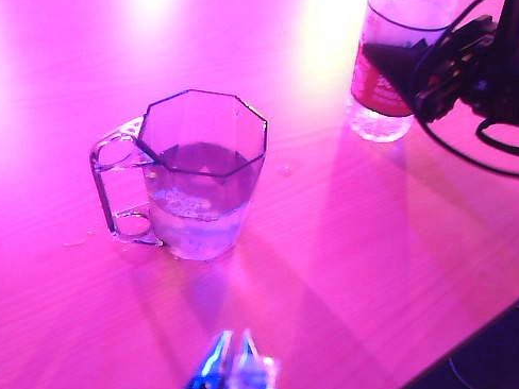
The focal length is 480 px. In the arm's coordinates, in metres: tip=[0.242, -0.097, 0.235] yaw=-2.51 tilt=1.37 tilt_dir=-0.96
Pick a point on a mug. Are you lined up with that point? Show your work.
Mug: at (201, 174)
Going straight down, the gripper lands: below the image
Gap right in the image ≈ -0.029 m
Gap up in the image ≈ 0.158 m
Image right, in the arm's axes = (cos(yaw), sin(yaw)) = (cos(-2.51), sin(-2.51)) = (-0.807, -0.590)
Image up, in the arm's axes = (-sin(yaw), cos(yaw)) = (0.590, -0.807)
Move = gap right × image right + gap up × image up = -0.029 × (-0.807, -0.590) + 0.158 × (0.590, -0.807) = (0.117, -0.110) m
New position = tip + move = (0.242, -0.097) + (0.117, -0.110) = (0.359, -0.207) m
Length of the move = √(0.117² + (-0.110)²) = 0.161 m
Lined up (within 0.02 m)? 0.161 ≥ 0.02, so no
